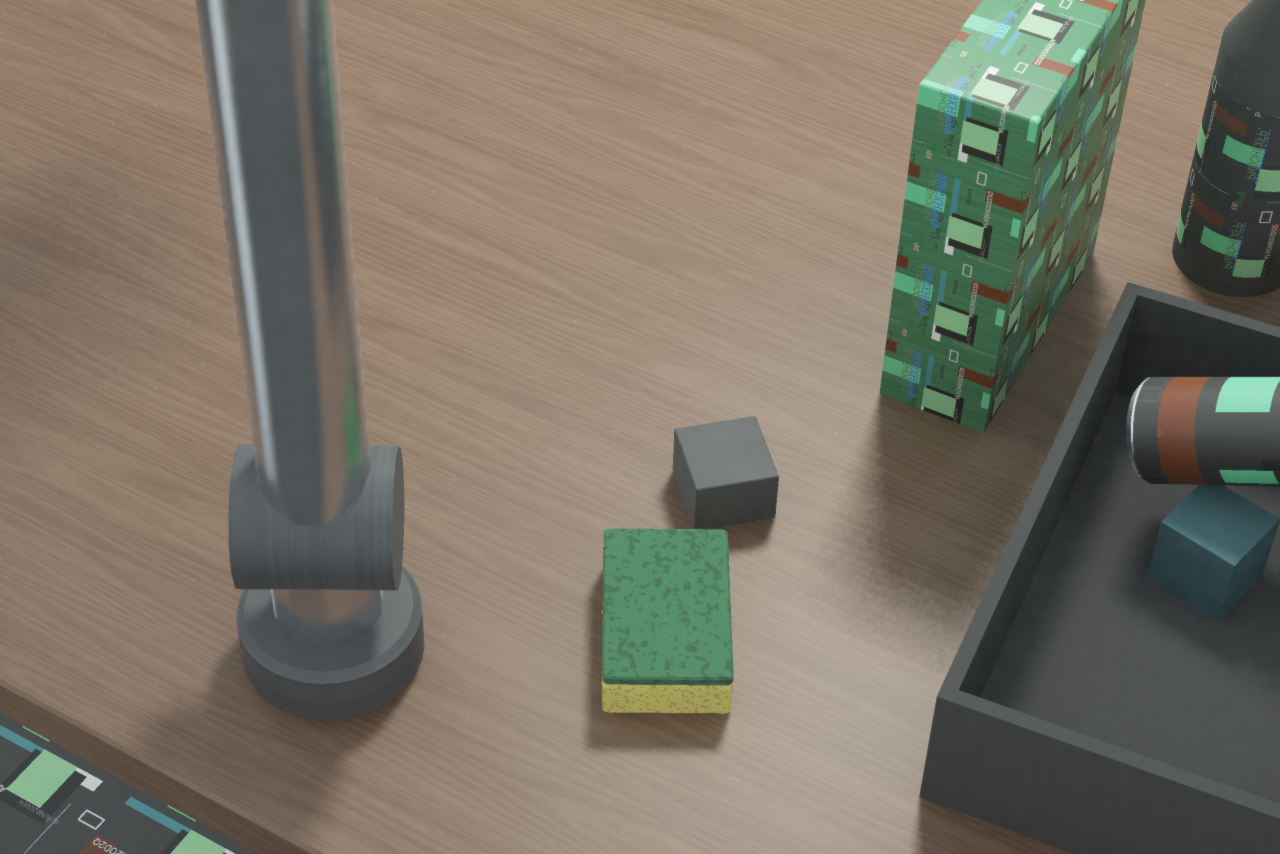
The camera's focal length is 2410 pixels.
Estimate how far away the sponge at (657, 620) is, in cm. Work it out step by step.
Real span ~ 6.0 cm
Endpoints: (603, 620), (730, 620)
Span in pixels = 730 - 603 = 127 px
Depth = focal length * real span / span in pixels = 2410 * 6.0 / 127 = 113.9 cm
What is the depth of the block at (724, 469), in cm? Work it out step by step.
Real span ~ 5.3 cm
Endpoints: (717, 422), (734, 524)
Span in pixels = sqrt((734 - 717)**2 + (524 - 422)**2) = 103 px
Depth = focal length * real span / span in pixels = 2410 * 5.3 / 103 = 124.0 cm
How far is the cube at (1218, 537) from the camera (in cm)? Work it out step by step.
Real span ~ 5.8 cm
Endpoints: (1181, 598), (1243, 497)
Span in pixels = sqrt((1243 - 1181)**2 + (598 - 497)**2) = 119 px
Depth = focal length * real span / span in pixels = 2410 * 5.8 / 119 = 117.5 cm
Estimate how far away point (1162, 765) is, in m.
1.034
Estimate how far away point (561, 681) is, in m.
1.155
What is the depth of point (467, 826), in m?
1.095
